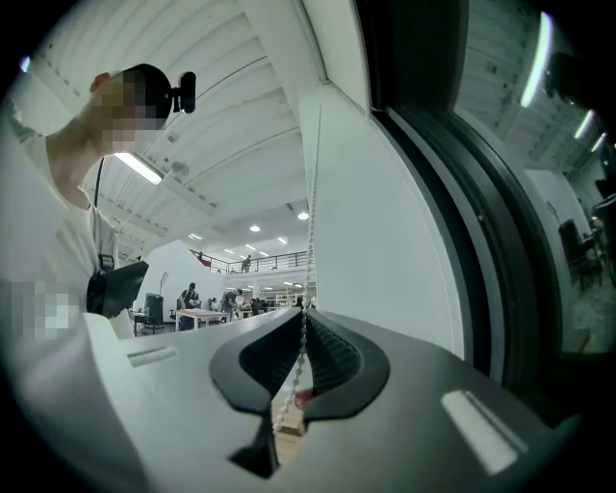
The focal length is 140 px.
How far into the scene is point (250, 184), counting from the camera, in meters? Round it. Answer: 1.78 m
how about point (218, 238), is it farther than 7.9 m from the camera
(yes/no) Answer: no
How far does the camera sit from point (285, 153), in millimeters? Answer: 1430 mm
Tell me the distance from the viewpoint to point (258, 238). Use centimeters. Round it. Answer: 418 cm
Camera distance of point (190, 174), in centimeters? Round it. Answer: 145 cm
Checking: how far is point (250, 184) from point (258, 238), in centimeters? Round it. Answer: 259 cm
